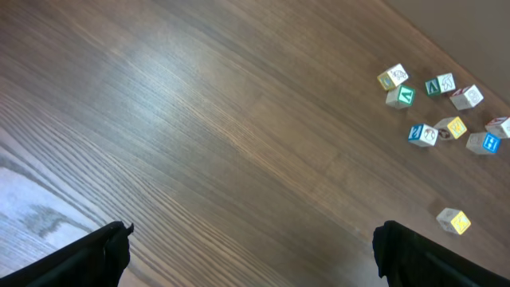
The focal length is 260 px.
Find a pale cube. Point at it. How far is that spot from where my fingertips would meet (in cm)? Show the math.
Where the fingertips would meet: pixel (252, 235), depth ≈ 9.5 cm
Pale cube: pixel (454, 222), depth ≈ 43.9 cm
Forward = object depth − fingertip depth = 43.9 − 9.5 = 34.4 cm
Right of the fingertips ≈ 34.3 cm
Down from the fingertips ≈ 10.0 cm
Straight-line distance = √(forward² + right² + down²) = √(34.4² + 34.3² + 10.0²) = 49.6 cm
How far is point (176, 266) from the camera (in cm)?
39.6
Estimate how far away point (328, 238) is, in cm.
43.4
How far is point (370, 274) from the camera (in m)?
0.440
